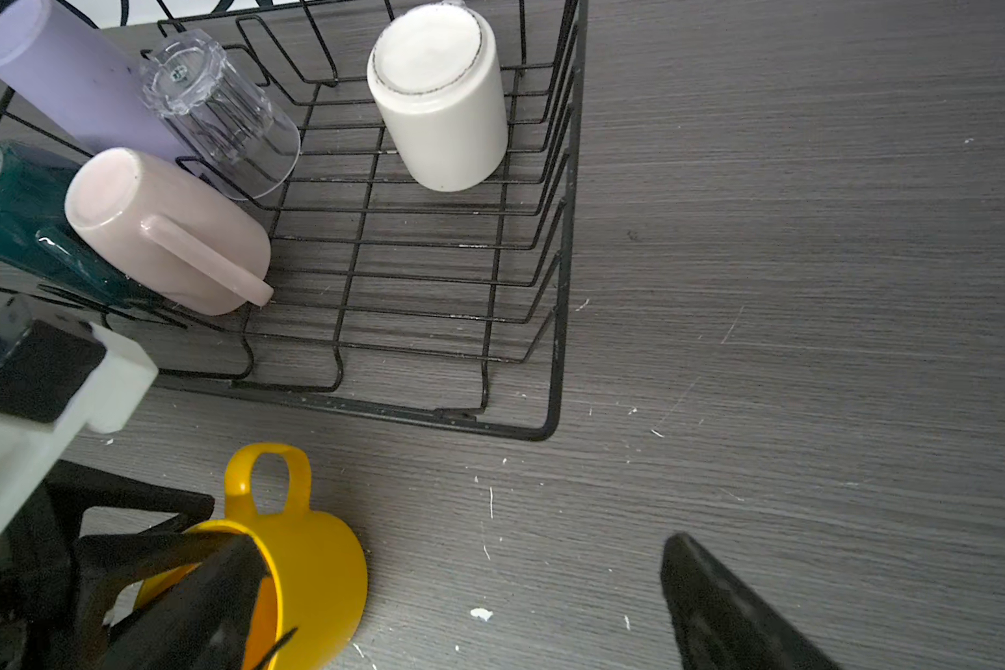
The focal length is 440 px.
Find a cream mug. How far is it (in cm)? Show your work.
Pixel: (436, 86)
Opposite edges: (379, 109), (502, 86)
Size in the image = √((502 - 379)² + (109 - 86)²) = 125 px
Actual size ≈ 7.7 cm
Depth = focal length × actual size / size in the image = 440 × 7.7 / 125 = 27.1 cm
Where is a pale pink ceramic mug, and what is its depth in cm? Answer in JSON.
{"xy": [163, 227], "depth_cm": 25.6}
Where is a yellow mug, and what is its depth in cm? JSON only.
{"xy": [311, 596], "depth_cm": 21.1}
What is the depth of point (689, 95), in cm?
34.0
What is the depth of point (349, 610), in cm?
24.5
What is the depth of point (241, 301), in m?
0.330
